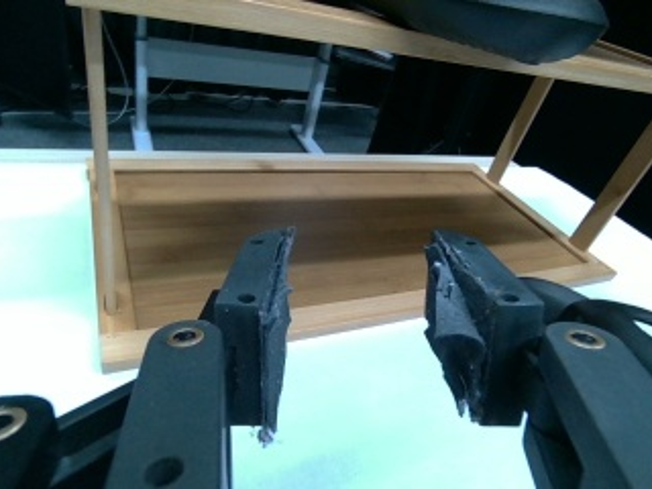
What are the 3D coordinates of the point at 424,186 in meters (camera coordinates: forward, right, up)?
(0.513, 0.114, 0.067)

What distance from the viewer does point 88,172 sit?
38.9cm

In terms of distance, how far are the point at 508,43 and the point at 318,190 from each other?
29.0 centimetres

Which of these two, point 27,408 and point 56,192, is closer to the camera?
point 27,408

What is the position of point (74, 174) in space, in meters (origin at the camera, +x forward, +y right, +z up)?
(0.386, -0.222, 0.062)

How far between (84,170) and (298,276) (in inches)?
8.91

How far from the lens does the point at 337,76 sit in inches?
101.44

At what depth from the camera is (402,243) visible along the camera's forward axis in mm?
403

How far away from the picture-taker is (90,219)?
339mm

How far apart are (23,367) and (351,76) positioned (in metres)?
2.61

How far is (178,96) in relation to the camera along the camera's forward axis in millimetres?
2176

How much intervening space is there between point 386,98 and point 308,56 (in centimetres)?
55.0

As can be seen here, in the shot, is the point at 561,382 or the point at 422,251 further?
the point at 422,251

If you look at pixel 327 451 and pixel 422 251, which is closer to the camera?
pixel 327 451

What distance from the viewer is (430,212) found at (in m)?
0.46

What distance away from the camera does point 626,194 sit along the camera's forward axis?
1.382 ft

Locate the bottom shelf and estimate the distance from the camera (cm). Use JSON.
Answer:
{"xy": [318, 223], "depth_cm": 39.8}

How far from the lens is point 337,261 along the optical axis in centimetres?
36.0
